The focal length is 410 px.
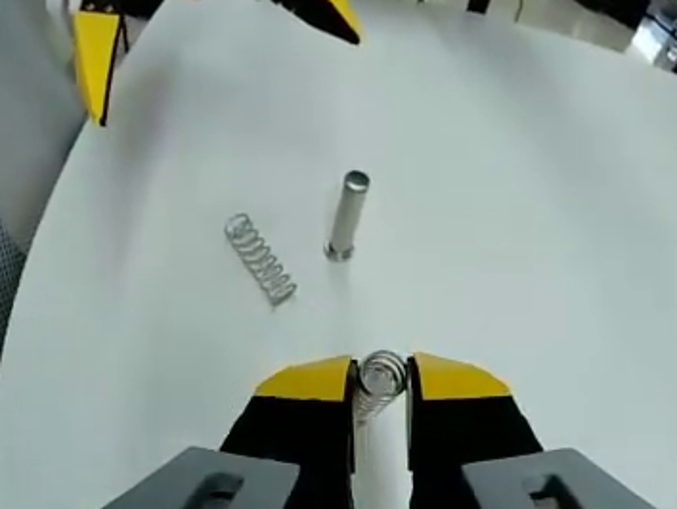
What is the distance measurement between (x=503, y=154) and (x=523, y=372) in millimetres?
184

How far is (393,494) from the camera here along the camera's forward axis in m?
0.16

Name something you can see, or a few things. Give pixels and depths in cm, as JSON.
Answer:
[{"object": "spring", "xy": [385, 376], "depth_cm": 12.7}]

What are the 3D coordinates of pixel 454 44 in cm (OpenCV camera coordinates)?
(13.3, -23.9, 40.9)

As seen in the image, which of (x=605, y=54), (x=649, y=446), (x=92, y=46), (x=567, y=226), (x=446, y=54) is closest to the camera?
(x=92, y=46)

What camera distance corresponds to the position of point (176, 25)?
34.4 cm

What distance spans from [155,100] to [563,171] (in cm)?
34.1

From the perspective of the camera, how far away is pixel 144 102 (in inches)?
10.65

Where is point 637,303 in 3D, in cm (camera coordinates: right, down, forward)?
(21.2, 4.5, 23.3)

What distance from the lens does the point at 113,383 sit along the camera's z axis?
0.533ft

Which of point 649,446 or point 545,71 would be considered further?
point 545,71

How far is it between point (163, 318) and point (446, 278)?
0.15 metres

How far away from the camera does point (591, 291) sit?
0.767ft

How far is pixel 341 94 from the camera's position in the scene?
0.31m

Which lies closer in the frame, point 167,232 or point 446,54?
point 167,232

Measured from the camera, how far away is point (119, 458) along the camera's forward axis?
0.472 feet

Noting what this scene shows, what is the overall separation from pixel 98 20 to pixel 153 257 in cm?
12.4

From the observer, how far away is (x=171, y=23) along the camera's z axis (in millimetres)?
345
